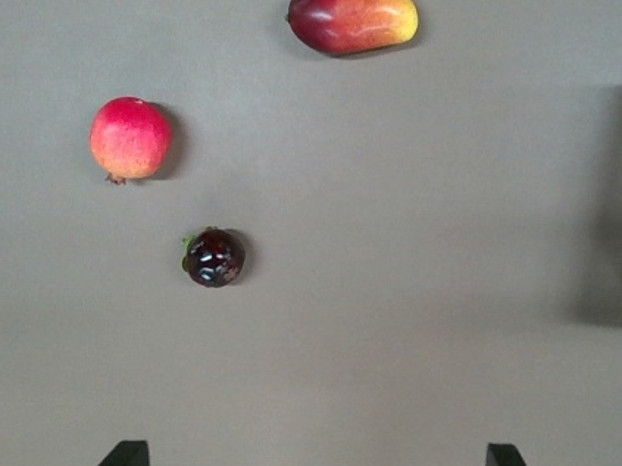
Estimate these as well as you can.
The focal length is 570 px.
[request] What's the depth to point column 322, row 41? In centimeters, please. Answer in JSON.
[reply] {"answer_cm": 54.5}
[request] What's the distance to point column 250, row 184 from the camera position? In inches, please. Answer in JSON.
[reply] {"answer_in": 24.3}
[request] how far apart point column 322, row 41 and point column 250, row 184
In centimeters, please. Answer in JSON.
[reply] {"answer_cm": 16.5}
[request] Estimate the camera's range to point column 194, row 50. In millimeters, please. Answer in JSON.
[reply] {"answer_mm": 602}
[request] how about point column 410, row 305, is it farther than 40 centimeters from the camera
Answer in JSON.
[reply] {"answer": true}
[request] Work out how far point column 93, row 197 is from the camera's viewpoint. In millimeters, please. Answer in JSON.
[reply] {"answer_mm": 640}
